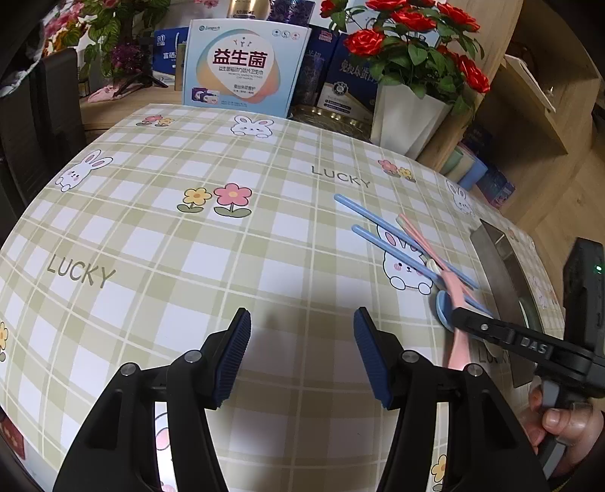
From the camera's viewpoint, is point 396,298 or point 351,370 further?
point 396,298

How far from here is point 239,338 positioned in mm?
96

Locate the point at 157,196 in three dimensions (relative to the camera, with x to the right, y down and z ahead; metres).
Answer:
(-0.154, -0.059, 0.211)

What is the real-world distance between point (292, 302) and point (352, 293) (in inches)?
2.22

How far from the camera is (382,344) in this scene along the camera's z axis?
0.08 metres

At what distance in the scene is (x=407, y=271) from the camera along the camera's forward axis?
238mm

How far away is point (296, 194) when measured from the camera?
266mm

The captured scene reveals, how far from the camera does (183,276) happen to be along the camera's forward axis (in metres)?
0.17

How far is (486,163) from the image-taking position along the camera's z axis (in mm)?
605

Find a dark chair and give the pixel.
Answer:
(38, 125)

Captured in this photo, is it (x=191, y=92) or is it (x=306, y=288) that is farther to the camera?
(x=191, y=92)

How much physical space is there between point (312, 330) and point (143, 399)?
5.22 inches

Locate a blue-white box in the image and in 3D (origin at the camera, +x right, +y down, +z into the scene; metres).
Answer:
(242,64), at (-0.127, -0.406, 0.371)

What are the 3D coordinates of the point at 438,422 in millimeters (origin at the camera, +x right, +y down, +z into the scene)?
(122, 152, 137)

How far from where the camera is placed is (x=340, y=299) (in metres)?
0.20

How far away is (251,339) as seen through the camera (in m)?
0.15

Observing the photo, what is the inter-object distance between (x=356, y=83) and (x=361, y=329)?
69.2 cm

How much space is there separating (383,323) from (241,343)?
13.7 centimetres

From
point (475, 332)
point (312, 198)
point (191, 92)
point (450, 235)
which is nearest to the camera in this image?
point (475, 332)
